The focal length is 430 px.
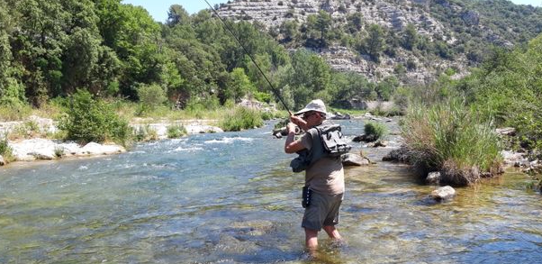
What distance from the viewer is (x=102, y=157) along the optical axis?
18374 mm

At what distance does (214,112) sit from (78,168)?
32.9m

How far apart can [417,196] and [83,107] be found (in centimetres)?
1724

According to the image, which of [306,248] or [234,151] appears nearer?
[306,248]

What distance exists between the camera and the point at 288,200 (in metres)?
9.70

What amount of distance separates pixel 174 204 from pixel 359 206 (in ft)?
13.2

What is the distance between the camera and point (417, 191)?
9978 mm

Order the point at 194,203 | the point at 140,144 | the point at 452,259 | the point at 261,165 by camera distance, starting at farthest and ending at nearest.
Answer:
the point at 140,144, the point at 261,165, the point at 194,203, the point at 452,259

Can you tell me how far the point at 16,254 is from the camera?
6116 millimetres

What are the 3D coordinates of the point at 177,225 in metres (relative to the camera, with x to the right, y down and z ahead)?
(-1.65, 1.66, 7.71)

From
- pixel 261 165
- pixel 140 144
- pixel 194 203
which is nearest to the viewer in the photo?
pixel 194 203

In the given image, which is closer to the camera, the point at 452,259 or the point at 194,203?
the point at 452,259

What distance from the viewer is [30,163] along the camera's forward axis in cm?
1656

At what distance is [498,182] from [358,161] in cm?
485

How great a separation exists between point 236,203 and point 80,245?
143 inches

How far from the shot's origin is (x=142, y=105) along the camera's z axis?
4198cm

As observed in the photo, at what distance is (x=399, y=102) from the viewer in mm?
16001

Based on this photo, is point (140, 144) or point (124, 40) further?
point (124, 40)

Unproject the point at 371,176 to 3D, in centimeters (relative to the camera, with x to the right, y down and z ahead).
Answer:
(293, 129, 1251)

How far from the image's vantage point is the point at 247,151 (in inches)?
803

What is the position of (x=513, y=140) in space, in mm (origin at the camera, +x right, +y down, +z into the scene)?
(7506, 251, 13142)

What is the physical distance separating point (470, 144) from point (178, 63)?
2479 inches

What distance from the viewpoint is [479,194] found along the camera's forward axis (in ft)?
30.7
